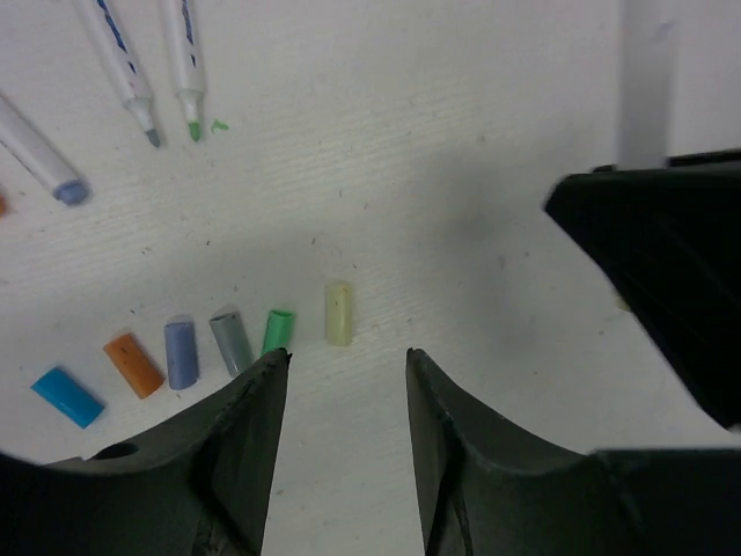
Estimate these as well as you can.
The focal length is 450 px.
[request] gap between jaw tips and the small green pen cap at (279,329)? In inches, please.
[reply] 3.2 in
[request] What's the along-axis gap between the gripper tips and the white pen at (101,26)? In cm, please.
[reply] 12.8 cm
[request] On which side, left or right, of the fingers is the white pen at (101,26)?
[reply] left
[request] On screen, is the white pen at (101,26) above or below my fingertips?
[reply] above
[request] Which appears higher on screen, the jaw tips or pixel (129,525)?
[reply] the jaw tips
